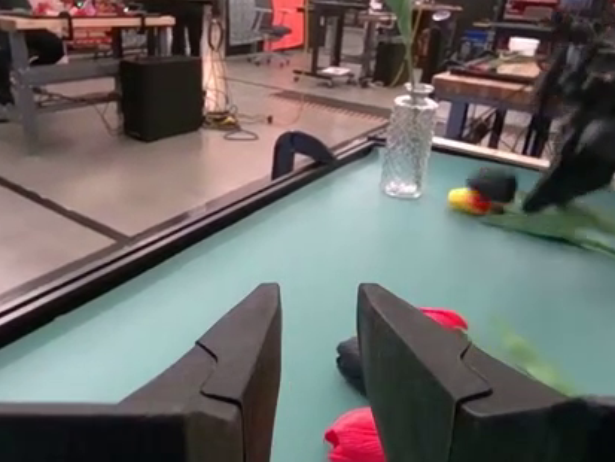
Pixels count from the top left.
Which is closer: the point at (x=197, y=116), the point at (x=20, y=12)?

The point at (x=20, y=12).

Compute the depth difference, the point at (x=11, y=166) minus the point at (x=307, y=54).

Roughly -2.84 metres.

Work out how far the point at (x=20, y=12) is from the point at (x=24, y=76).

Roughly 0.41 metres.

